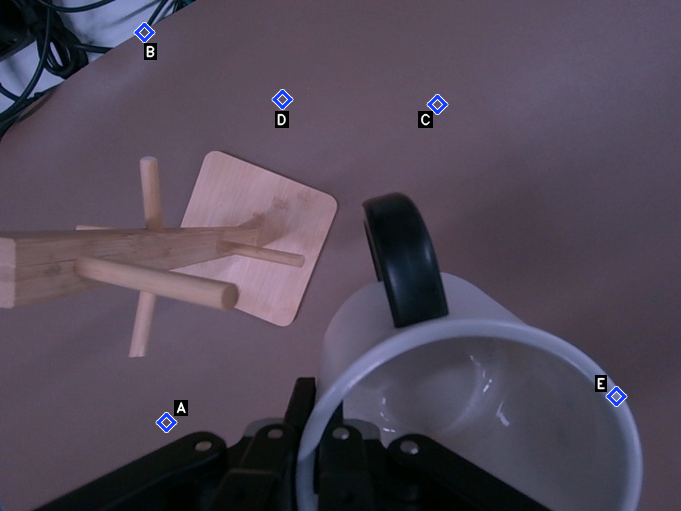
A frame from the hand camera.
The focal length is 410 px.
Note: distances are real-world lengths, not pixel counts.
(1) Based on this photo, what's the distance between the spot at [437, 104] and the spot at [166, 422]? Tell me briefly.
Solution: 50 centimetres or so.
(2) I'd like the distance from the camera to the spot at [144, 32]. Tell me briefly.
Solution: 47 centimetres, roughly.
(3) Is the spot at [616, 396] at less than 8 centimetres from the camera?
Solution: no
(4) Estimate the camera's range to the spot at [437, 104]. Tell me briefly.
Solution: Close to 46 centimetres.
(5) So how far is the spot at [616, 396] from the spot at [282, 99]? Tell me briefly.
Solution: About 44 centimetres, straight-line.
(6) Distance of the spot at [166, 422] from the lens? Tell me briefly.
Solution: Depth: 51 centimetres.
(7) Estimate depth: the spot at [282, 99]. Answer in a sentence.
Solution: I'd say 47 centimetres.
